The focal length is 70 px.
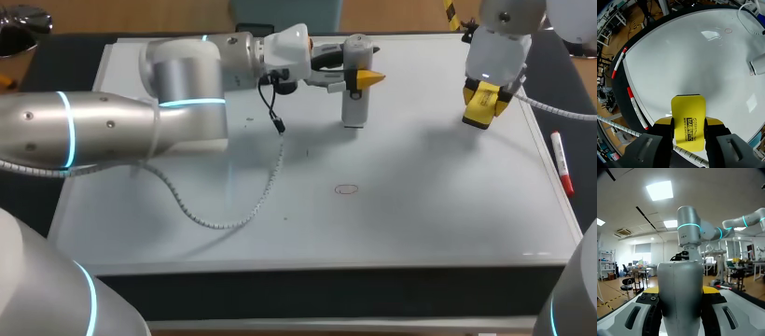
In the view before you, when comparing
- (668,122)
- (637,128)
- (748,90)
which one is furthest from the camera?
(637,128)

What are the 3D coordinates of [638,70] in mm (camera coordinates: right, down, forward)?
(-134, -43, 199)

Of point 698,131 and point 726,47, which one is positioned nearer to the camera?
point 698,131

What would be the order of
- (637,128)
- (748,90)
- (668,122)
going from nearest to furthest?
(668,122) → (748,90) → (637,128)

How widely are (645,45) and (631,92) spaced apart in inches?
6.13

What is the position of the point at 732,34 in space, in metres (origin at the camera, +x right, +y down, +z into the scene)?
(0.175, -0.180, 0.168)

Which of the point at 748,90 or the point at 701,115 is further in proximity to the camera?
the point at 748,90

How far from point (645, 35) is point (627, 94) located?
8.56 inches

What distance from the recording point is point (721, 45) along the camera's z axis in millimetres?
172

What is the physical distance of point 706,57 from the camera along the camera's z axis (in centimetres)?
17.6

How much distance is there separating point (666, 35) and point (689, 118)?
0.231 metres

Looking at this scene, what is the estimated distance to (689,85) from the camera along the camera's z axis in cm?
17.7

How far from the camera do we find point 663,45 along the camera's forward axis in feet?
0.635

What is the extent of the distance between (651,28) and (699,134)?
1.133 ft

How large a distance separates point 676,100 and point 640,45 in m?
0.232

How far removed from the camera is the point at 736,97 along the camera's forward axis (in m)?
0.159

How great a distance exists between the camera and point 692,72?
178mm

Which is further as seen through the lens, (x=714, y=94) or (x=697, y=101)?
(x=714, y=94)

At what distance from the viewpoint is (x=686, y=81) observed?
0.179 metres

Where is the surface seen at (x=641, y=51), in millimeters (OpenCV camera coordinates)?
(-134, -105, 203)

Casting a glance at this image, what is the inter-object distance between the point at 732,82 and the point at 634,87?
286 millimetres

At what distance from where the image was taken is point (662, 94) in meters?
0.184

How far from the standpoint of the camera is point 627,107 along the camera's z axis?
20.0 cm
